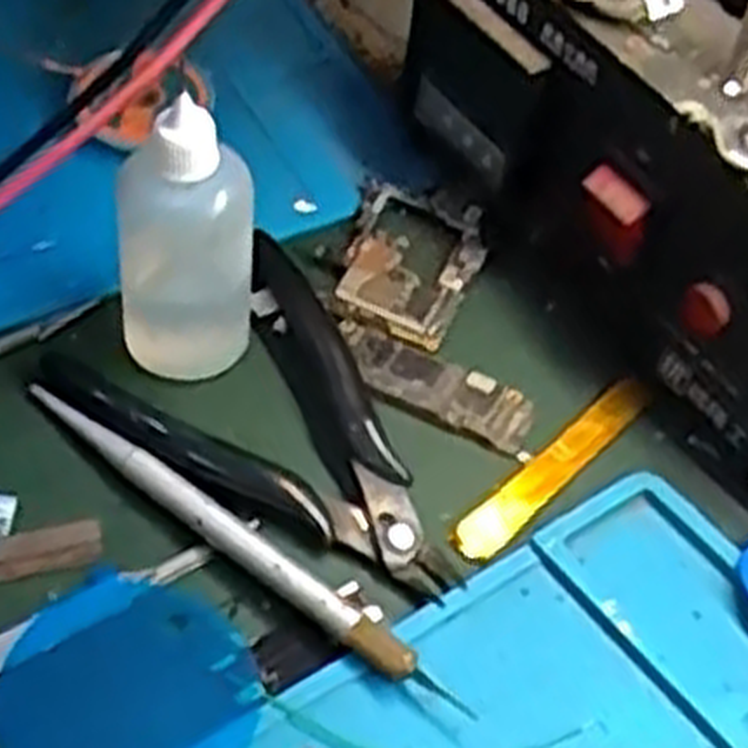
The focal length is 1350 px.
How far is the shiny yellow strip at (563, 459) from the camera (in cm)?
34.9
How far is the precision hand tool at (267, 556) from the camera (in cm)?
33.1
